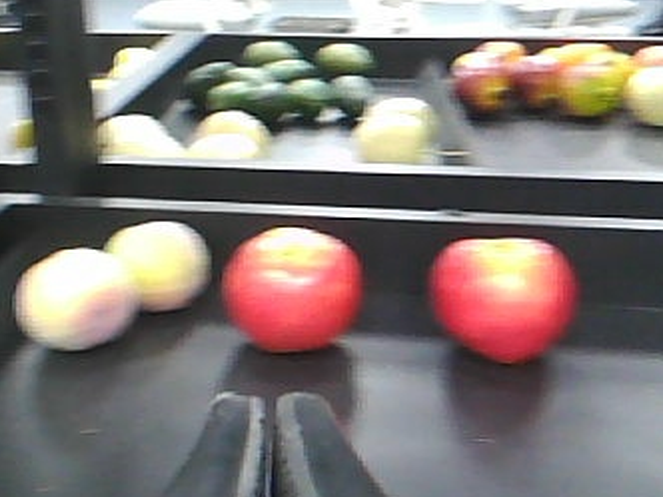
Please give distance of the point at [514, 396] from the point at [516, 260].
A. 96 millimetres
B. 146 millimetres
A
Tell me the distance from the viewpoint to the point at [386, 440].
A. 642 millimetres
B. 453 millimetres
A
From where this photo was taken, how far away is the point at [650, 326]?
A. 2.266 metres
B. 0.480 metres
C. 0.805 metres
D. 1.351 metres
C
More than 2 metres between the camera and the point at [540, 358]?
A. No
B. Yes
A
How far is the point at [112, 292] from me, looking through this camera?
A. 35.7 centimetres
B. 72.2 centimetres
B
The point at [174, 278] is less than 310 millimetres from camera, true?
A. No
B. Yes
A
